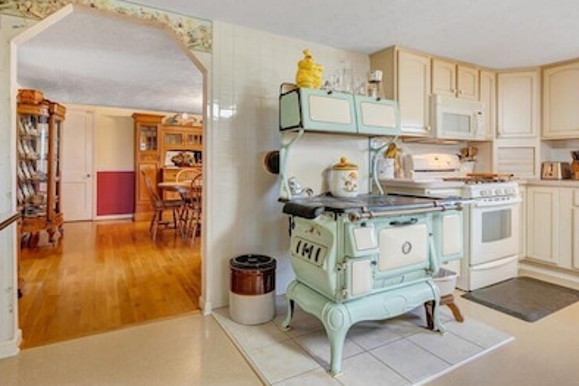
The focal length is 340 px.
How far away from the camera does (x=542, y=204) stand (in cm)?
346

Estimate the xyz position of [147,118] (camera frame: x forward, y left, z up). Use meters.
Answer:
(6.13, 2.63, 1.40)

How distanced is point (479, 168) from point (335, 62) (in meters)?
2.11

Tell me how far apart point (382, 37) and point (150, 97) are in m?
3.84

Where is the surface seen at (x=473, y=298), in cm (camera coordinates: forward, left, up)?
(288, -145, -82)

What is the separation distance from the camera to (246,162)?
2632 millimetres

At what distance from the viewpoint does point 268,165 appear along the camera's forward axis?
8.83 ft

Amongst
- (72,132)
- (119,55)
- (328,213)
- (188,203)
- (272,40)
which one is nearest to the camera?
(328,213)

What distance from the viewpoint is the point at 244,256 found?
8.40 feet

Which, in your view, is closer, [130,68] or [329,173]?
[329,173]

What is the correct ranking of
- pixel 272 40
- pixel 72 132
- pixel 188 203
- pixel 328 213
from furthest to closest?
pixel 72 132 > pixel 188 203 > pixel 272 40 > pixel 328 213

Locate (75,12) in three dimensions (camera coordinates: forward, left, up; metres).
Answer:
(2.14, 1.43, 1.21)

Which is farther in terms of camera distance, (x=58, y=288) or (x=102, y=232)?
(x=102, y=232)

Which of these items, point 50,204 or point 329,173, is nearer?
point 329,173

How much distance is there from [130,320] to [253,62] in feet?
6.82

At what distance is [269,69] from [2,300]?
7.47 ft

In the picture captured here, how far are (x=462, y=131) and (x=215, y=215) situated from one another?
98.5 inches

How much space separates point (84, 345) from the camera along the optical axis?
2071mm

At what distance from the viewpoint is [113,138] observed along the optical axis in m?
6.22

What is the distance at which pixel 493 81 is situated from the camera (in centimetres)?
369

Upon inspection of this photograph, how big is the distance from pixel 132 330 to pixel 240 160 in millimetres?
1353

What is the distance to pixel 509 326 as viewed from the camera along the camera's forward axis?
2421mm

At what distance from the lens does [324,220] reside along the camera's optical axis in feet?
6.29
